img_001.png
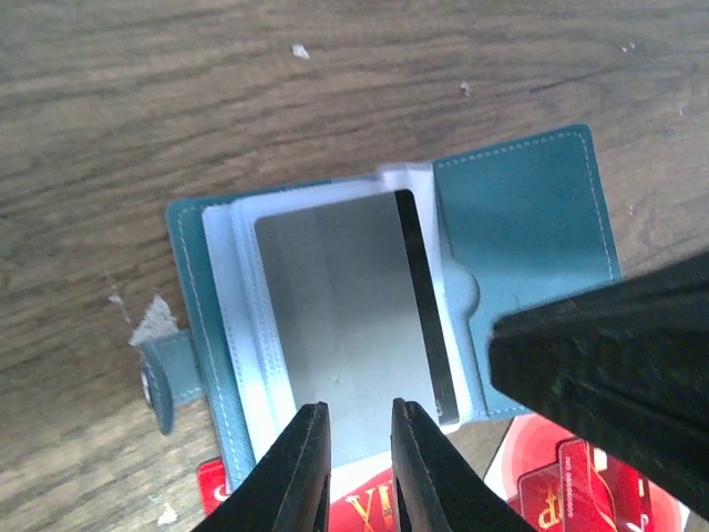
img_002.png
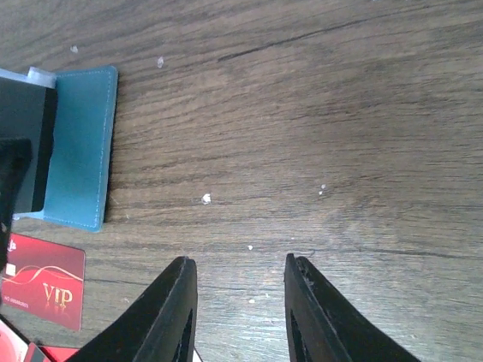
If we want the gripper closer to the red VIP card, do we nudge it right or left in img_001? right
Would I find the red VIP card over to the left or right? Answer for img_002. left
